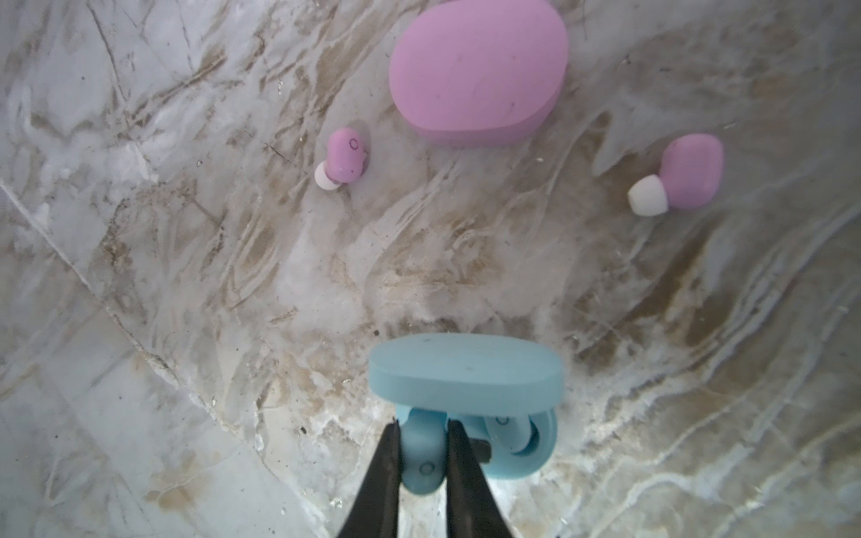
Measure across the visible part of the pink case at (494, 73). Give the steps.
Actual span ≈ 5.8 cm
Opposite edges: (389, 73), (564, 73)
Span in the image = 564 - 389 = 175 px
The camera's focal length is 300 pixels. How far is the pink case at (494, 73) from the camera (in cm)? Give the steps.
Depth = focal length · actual span / span in the image = 300 · 5.8 / 175 = 9.9 cm
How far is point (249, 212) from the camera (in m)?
0.16
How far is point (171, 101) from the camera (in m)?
0.17
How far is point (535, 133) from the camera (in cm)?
11.7
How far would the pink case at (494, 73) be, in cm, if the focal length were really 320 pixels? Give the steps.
Depth = focal length · actual span / span in the image = 320 · 5.8 / 175 = 10.6 cm
